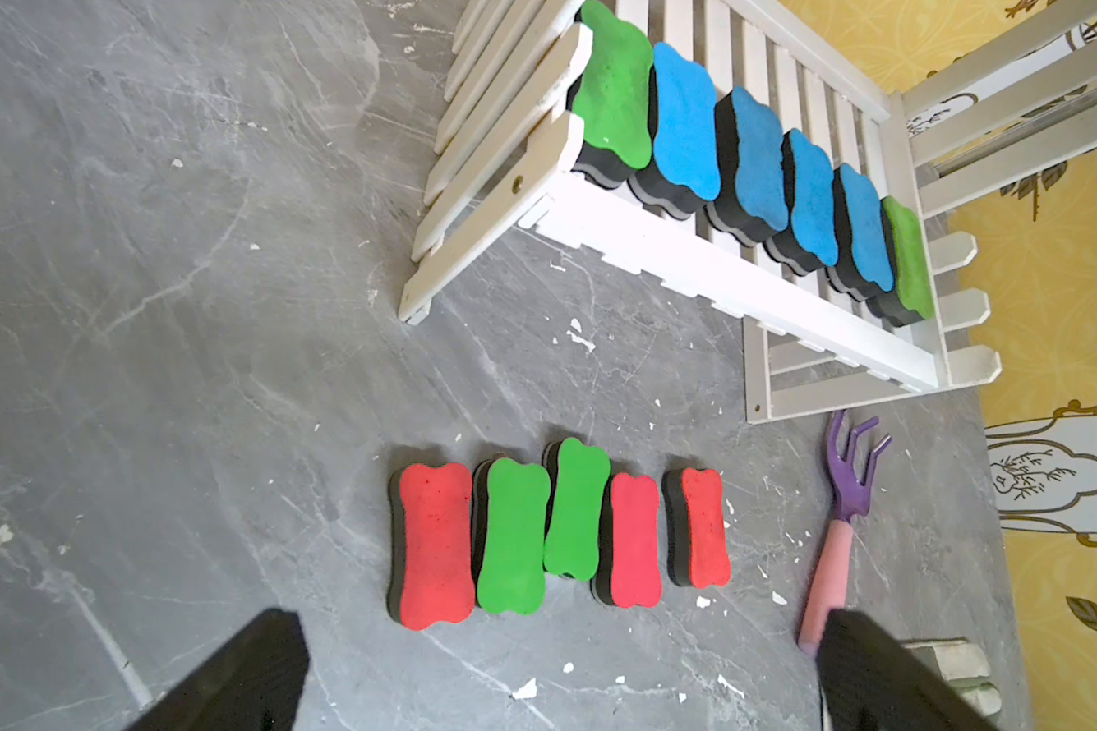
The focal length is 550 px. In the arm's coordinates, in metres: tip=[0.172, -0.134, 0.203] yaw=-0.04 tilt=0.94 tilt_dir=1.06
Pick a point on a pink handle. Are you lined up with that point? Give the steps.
Pink handle: at (831, 555)
Spot straight below the gripper: (322, 575)
Offset right in the image ≈ 0.376 m
Offset up in the image ≈ 0.002 m
Image right, in the arm's axes = (cos(yaw), sin(yaw)) = (cos(-0.04), sin(-0.04)) = (0.999, -0.040)
Image up, in the arm's axes = (-sin(yaw), cos(yaw)) = (0.040, 0.999)
Move = offset right × image right + offset up × image up = 0.376 × (0.999, -0.040) + 0.002 × (0.040, 0.999) = (0.376, -0.013) m
Target = tip + move = (0.172, -0.134) + (0.376, -0.013) = (0.548, -0.147) m
Distance to move = √(0.376² + (-0.013)²) = 0.376 m
Lined up (within 0.02 m)? 0.376 ≥ 0.02, so no
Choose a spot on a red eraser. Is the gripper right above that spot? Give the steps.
Red eraser: at (431, 494)
Spot straight below the gripper: (322, 575)
Offset right in the image ≈ 0.044 m
Offset up in the image ≈ 0.035 m
Image right, in the arm's axes = (cos(yaw), sin(yaw)) = (cos(-0.04), sin(-0.04)) = (0.999, -0.040)
Image up, in the arm's axes = (-sin(yaw), cos(yaw)) = (0.040, 0.999)
Move = offset right × image right + offset up × image up = 0.044 × (0.999, -0.040) + 0.035 × (0.040, 0.999) = (0.045, 0.033) m
Target = tip + move = (0.172, -0.134) + (0.045, 0.033) = (0.217, -0.101) m
Distance to move = √(0.045² + 0.033²) = 0.056 m
Lined up (within 0.02 m)? 0.056 ≥ 0.02, so no
